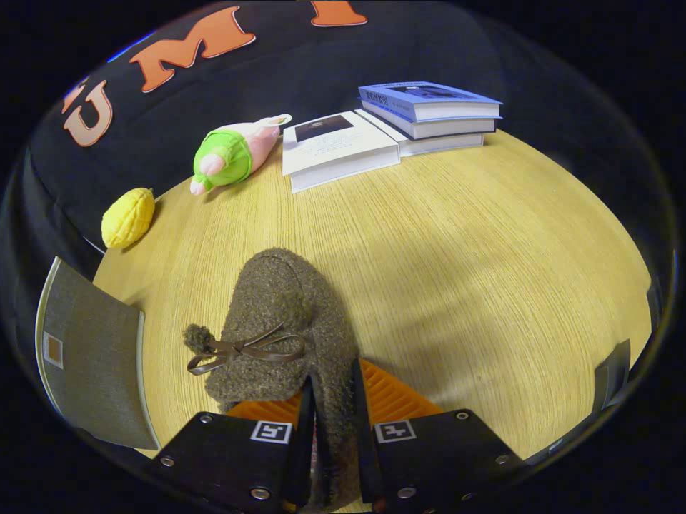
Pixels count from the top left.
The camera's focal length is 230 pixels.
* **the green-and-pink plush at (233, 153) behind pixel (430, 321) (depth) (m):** 0.143
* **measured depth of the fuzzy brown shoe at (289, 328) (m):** 0.125
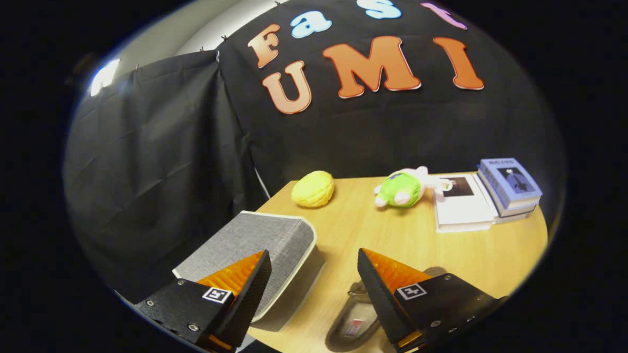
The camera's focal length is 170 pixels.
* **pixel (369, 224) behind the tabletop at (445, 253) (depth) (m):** 0.194
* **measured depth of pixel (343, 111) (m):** 0.698
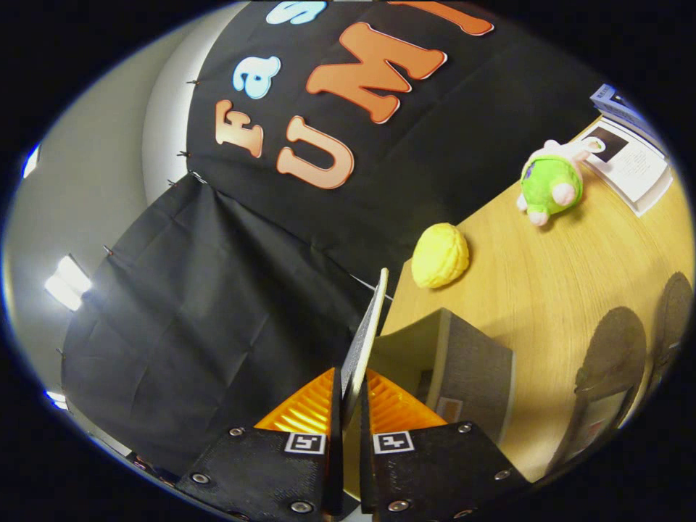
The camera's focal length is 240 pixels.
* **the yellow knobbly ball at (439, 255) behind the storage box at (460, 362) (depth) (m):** 0.288
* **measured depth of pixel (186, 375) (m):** 0.680
